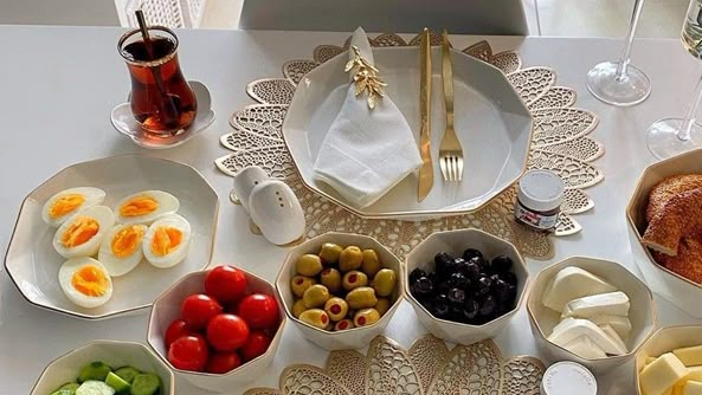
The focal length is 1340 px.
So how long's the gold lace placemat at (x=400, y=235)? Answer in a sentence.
The physical length of the gold lace placemat at (x=400, y=235) comes to roughly 34 cm.

